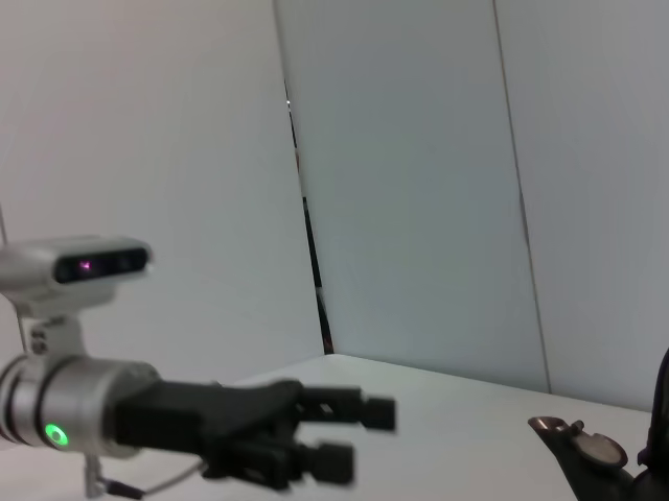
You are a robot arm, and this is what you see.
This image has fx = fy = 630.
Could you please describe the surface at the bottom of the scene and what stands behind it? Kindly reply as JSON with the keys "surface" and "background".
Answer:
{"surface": "plain white flat surface", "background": "pale upright panels with narrow gaps between them"}
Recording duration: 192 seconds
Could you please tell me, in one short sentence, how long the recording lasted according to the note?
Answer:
The recording lasted 192 seconds.
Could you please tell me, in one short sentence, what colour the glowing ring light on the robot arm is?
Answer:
The glowing ring light on the robot arm is green.
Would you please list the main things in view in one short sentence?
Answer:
I can see a robot arm with a gripper and a camera mounted on it, part of a dark device at the lower right, and pale panels behind a flat surface.
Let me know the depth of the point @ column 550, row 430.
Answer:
31.6 cm
